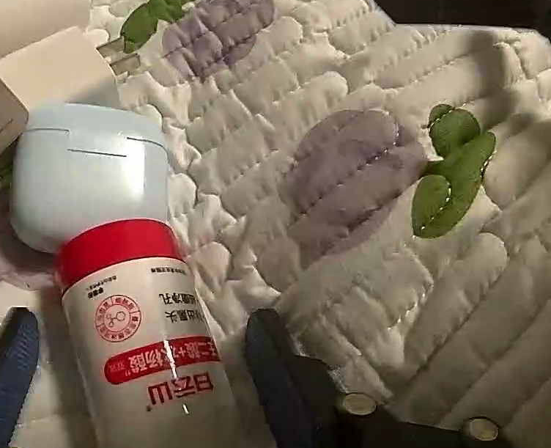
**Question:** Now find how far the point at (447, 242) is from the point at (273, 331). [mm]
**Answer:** 50 mm

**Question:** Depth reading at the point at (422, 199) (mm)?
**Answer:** 119 mm

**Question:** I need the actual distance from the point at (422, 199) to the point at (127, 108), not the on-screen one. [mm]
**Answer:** 104 mm

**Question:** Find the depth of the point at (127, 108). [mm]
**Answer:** 151 mm

